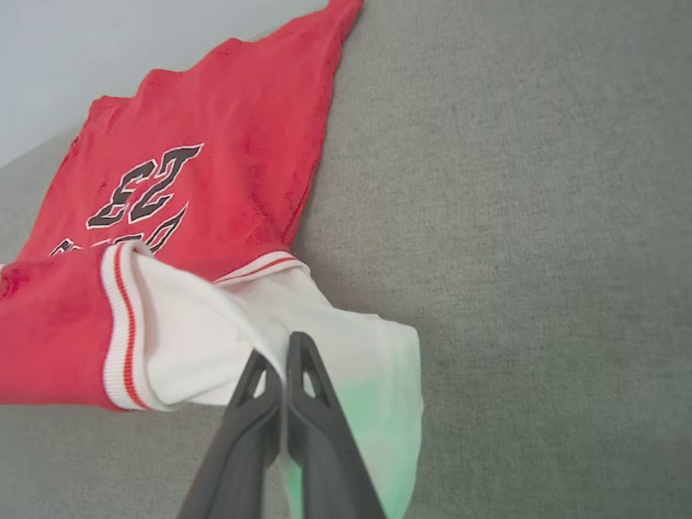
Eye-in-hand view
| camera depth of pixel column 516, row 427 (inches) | 6.7 |
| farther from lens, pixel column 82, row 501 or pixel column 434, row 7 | pixel column 434, row 7 |
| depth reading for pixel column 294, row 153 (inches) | 10.9 |
